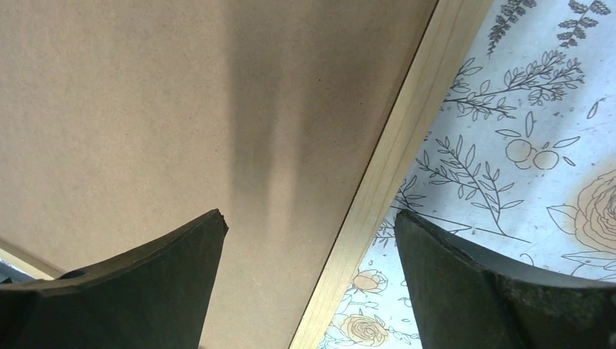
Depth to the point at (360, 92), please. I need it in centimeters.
Approximately 13.0 centimeters.

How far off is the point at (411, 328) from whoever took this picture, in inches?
It's 7.0 inches away.

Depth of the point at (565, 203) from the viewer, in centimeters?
The camera is 12.5 centimeters from the point at (565, 203).

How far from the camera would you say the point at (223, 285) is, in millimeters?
Around 209 millimeters.

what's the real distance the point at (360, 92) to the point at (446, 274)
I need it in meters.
Best guess: 0.076 meters.

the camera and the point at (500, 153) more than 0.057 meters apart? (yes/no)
yes

